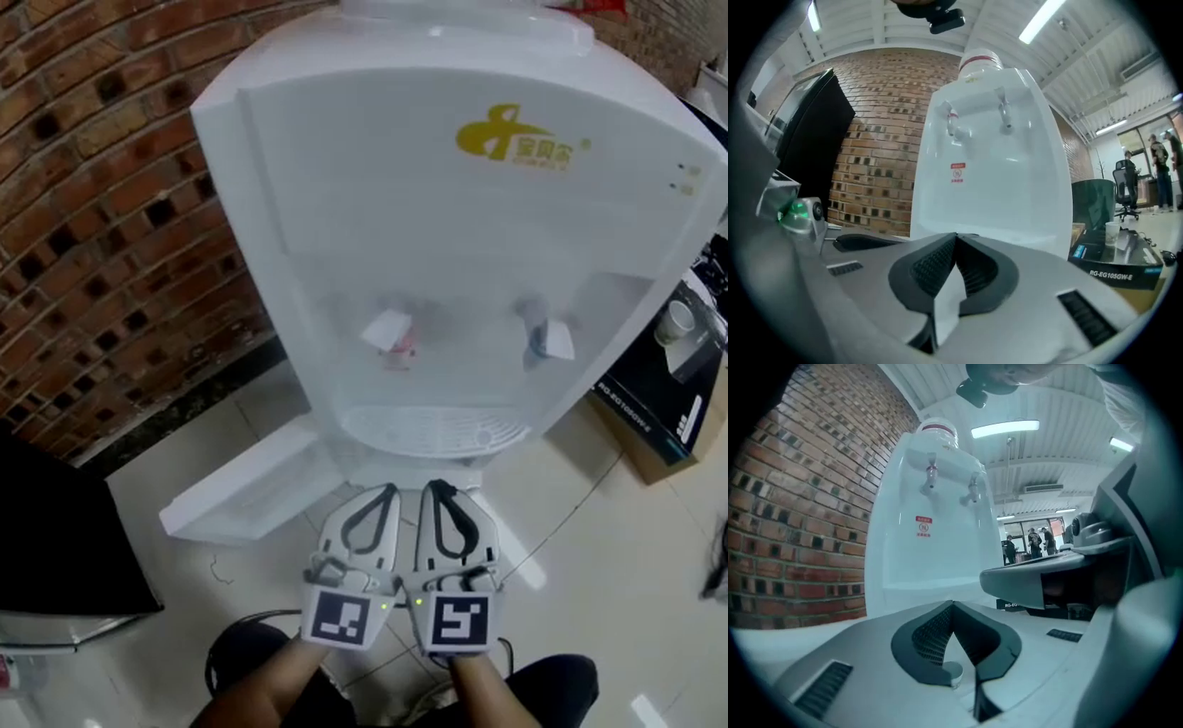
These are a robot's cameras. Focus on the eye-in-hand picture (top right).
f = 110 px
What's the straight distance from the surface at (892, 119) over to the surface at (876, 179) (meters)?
0.426 m
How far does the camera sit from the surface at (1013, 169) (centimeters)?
18.1 cm
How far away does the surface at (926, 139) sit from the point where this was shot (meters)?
0.246 m
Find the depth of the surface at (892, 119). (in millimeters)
631 mm
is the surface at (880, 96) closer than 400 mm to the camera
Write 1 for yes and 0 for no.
0
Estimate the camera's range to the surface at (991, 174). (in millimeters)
196 mm
